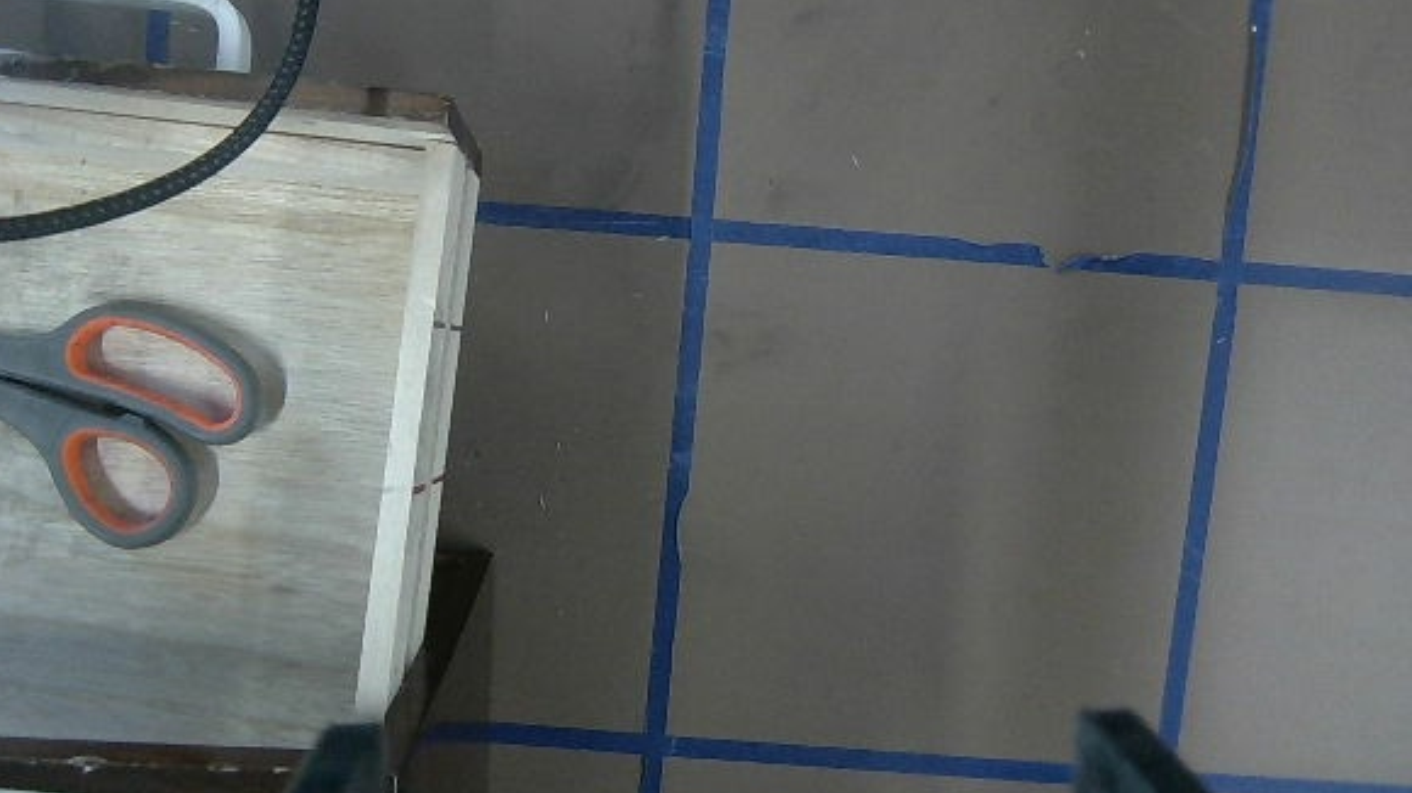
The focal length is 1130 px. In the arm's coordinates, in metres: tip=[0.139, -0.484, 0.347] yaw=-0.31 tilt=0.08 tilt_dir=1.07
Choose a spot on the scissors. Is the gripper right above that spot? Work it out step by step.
Scissors: pixel (52, 385)
Going straight down, the gripper lands at: (660, 437)
Offset right in the picture ≈ -0.210 m
Offset up in the picture ≈ 0.037 m
Picture right, in the arm's axes = (cos(yaw), sin(yaw)) = (cos(-0.31), sin(-0.31)) = (0.952, -0.305)
Picture up, in the arm's axes = (-sin(yaw), cos(yaw)) = (0.305, 0.952)
Move = offset right × picture right + offset up × picture up = -0.210 × (0.952, -0.305) + 0.037 × (0.305, 0.952) = (-0.189, 0.099) m
New position = tip + move = (0.139, -0.484) + (-0.189, 0.099) = (-0.050, -0.385) m
Length of the move = √((-0.189)² + 0.099²) = 0.213 m
Lined up (within 0.02 m)? 0.213 ≥ 0.02, so no
